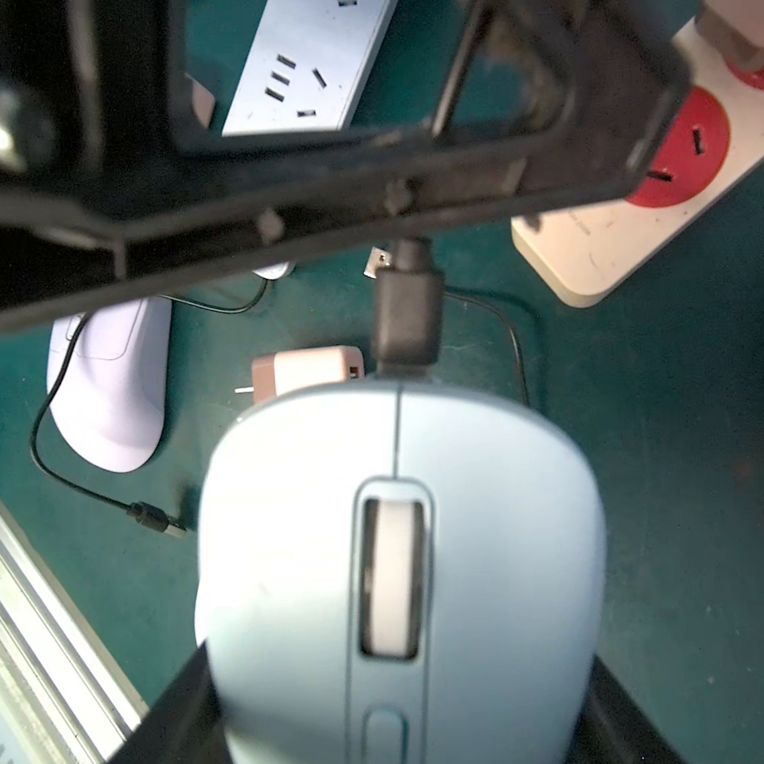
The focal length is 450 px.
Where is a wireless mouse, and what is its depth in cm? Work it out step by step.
Pixel: (402, 521)
Edge pixels: (199, 592), (602, 592)
Size in pixels = 602 - 199 = 403 px
Physical size ≈ 6.1 cm
Depth = focal length · physical size / size in pixels = 450 · 6.1 / 403 = 6.8 cm
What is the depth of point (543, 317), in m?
0.185
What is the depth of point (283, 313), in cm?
22.5
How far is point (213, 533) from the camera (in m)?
0.069
